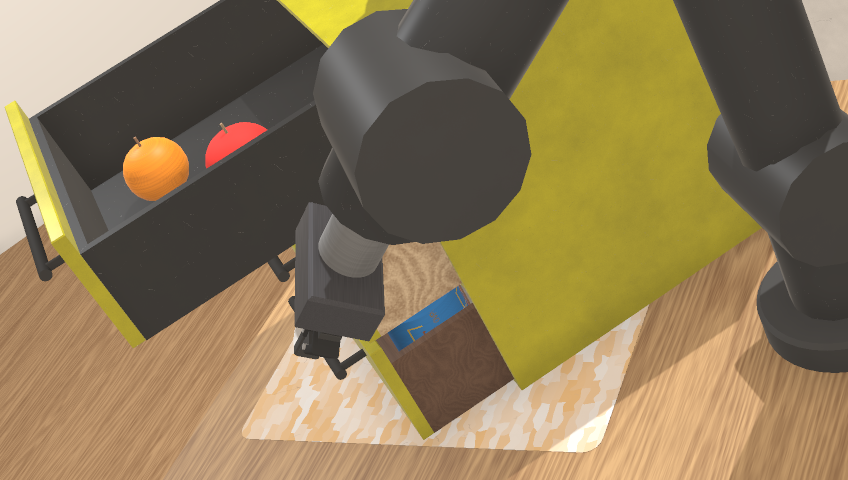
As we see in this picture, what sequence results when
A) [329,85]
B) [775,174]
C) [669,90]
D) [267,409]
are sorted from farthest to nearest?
[267,409]
[669,90]
[775,174]
[329,85]

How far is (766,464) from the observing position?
101.5 centimetres

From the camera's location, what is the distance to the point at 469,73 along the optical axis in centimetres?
73.7

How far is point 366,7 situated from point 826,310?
17.55 inches

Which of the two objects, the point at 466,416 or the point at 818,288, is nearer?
the point at 818,288

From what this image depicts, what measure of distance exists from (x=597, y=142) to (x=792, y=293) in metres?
0.21

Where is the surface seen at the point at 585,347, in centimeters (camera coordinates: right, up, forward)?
(15.1, -10.0, 119.9)

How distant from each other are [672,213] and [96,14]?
2940 mm

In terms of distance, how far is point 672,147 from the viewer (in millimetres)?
1137

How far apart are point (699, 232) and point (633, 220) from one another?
78mm

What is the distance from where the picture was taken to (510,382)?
120.6cm

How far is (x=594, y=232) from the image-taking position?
114.4cm

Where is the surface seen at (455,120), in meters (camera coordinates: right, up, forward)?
(0.018, 0.069, 0.736)

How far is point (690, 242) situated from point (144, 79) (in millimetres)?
543

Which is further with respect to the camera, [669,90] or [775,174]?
[669,90]

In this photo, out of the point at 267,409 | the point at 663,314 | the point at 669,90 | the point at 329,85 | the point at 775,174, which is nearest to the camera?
the point at 329,85

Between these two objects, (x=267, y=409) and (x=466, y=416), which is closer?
(x=466, y=416)

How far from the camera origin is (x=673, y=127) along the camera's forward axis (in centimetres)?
112.8

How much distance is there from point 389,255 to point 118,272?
0.744 feet

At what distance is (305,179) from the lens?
102.2 cm

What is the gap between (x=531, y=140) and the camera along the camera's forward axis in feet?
3.53

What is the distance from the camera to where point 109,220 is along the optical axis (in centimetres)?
120.2

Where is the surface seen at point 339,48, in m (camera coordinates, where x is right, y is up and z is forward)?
(-0.053, 0.120, 0.806)
